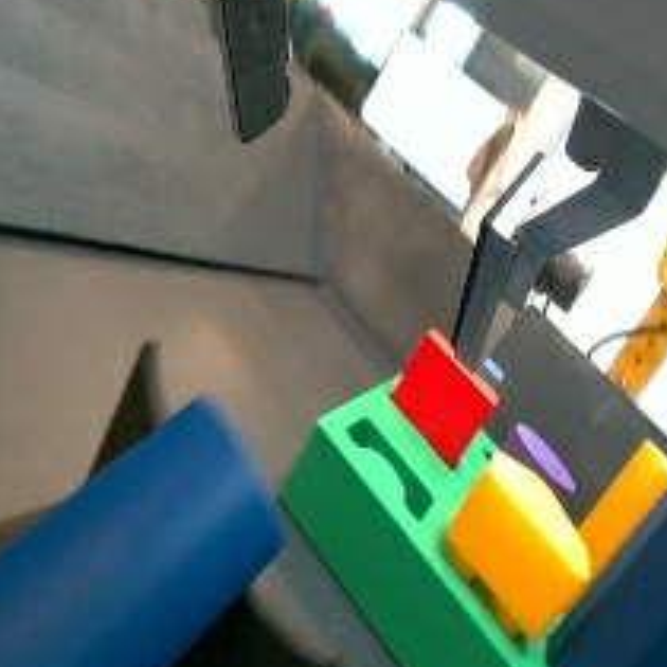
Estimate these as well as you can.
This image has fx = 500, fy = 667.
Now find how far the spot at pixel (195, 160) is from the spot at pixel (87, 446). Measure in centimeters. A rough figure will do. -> 27 cm
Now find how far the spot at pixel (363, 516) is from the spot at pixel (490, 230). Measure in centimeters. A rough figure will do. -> 21 cm
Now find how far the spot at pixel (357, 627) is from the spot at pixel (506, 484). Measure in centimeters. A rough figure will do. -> 11 cm
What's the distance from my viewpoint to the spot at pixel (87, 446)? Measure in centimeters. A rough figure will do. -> 25 cm
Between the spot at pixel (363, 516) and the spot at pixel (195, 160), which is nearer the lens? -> the spot at pixel (363, 516)
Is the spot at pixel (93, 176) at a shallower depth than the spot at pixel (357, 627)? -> no
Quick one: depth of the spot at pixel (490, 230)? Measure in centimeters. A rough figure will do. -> 11 cm
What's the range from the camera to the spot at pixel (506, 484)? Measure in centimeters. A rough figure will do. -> 27 cm
